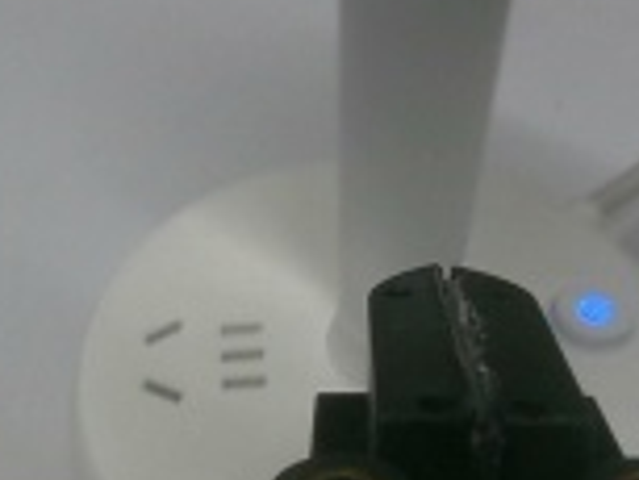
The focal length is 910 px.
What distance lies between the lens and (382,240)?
133 millimetres

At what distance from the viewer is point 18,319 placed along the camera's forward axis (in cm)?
20.9

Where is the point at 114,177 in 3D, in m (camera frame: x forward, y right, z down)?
(0.246, -0.054, -0.016)

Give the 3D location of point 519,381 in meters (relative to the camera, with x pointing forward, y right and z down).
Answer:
(0.083, 0.019, 0.013)

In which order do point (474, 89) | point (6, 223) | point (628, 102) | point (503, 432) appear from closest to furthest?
point (503, 432) → point (474, 89) → point (6, 223) → point (628, 102)

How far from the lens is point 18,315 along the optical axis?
0.210 meters

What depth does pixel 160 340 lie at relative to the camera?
0.550 feet

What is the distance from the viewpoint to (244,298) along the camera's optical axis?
0.574 feet

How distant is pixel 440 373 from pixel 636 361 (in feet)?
0.306

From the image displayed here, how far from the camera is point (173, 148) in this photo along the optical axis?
0.256 metres

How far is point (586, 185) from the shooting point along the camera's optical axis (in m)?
0.248

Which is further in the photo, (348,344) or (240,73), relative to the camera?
(240,73)

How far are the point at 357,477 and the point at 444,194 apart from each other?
67 mm

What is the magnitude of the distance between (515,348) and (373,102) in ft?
0.155

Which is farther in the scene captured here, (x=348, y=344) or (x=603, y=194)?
(x=603, y=194)

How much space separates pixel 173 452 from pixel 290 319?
3.5 centimetres

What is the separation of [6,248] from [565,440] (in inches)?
7.06

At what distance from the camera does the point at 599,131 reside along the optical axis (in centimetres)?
26.6

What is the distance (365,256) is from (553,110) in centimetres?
15.7

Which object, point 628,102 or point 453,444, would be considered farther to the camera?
point 628,102

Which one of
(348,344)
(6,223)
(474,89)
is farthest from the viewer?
(6,223)

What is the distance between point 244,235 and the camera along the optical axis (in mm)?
188

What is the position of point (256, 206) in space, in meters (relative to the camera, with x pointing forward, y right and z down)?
(0.195, -0.013, -0.007)
